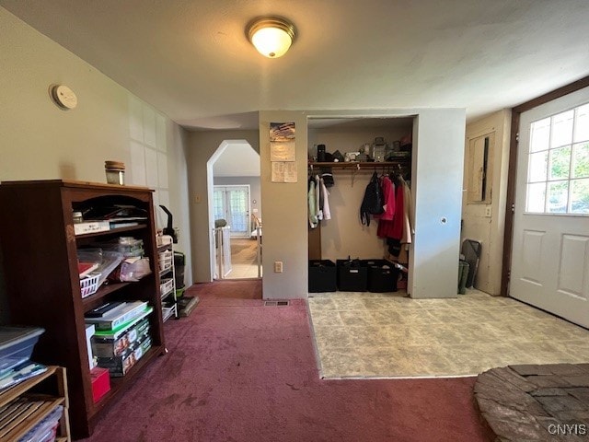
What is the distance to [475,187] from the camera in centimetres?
313

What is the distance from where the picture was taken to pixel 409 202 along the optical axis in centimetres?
296

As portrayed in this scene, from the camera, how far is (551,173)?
2.39m

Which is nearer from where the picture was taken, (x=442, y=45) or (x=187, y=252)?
(x=442, y=45)

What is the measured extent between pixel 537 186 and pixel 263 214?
2.99 meters

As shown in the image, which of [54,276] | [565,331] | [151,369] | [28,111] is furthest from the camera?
[565,331]

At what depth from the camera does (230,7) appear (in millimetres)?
1210

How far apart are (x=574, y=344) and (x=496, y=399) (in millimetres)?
1205

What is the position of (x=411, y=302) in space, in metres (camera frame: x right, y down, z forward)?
(1.36, 0.95, 2.75)

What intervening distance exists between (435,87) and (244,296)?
3.02 metres

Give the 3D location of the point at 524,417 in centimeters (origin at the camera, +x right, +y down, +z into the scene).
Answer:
(119, 102, 123)

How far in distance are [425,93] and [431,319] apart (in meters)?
2.20

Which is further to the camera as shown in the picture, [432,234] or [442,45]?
[432,234]

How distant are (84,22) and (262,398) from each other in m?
2.37

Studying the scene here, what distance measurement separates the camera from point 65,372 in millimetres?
1068

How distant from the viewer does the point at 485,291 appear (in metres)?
3.01

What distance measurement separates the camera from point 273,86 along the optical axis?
6.83 feet

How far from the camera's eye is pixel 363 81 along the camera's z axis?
6.61 feet

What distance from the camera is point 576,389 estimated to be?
4.60 ft

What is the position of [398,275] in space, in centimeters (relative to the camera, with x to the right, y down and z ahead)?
(139, 73, 314)

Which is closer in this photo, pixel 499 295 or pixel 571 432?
pixel 571 432

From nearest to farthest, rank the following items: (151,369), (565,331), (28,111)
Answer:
(28,111) < (151,369) < (565,331)

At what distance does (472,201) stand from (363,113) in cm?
195
